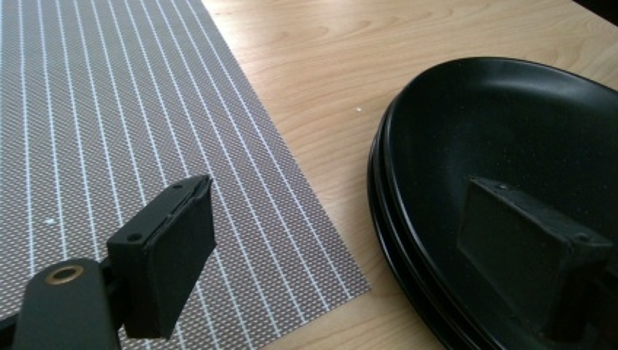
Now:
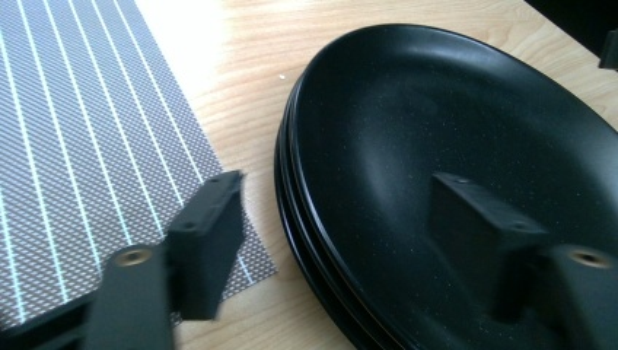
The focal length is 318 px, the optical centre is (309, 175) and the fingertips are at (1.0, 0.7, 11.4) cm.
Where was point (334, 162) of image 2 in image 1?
[422, 190]
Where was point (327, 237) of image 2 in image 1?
[425, 250]
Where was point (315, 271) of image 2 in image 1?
[413, 285]
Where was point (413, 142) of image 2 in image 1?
[492, 169]
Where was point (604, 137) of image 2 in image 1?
out of view
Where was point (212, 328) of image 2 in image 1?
[318, 337]
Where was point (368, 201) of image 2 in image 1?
[455, 227]
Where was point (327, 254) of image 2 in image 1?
[425, 266]
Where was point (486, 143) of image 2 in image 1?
[566, 168]
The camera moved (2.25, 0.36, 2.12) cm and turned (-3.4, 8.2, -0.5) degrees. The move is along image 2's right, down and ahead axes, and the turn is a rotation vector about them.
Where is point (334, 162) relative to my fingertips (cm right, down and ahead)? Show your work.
Match in image 1: (422, 190)
Lens distortion: small
With the camera's turn undone = (422, 190) rotated by (3.4, -8.2, 0.5) degrees = (373, 172)
Parallax in x = 373 - 334 = 39 px
Pixels from centre = 373 - 309 = 64 px
Depth = (focal length * move right - pixels from centre * move ahead) / parallax = (318 * 2.25 - 64 * 2.12) / 39 = (715.5 - 135.68) / 39 = 579.82 / 39 = 14.9 cm
Right of the camera = (x - centre x) * depth / focal length = (334 - 309) * 14.9 / 318 = 1.2 cm
Down from the camera = (y - centre y) * depth / focal length = (162 - 175) * 14.9 / 318 = -0.6 cm
Offset = (right, down, depth) - fingertips = (1.2, -0.6, 14.9) - (1.0, 0.7, 11.4) = (0.2, -1.3, 3.5) cm
Is that point where the fingertips would close? no
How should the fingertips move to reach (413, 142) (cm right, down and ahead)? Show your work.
Match in image 1: (492, 169)
Lens distortion: small, but the shift is too small to rely on once the turn is undone
Depth: about 18.2 cm
Right of the camera = (x - centre x) * depth / focal length = (413 - 309) * 18.2 / 318 = 6.0 cm
Down from the camera = (y - centre y) * depth / focal length = (142 - 175) * 18.2 / 318 = -1.9 cm
Offset = (right, down, depth) - fingertips = (6.0, -1.9, 18.2) - (1.0, 0.7, 11.4) = (5.0, -2.6, 6.8) cm
Is that point where the fingertips would close? no
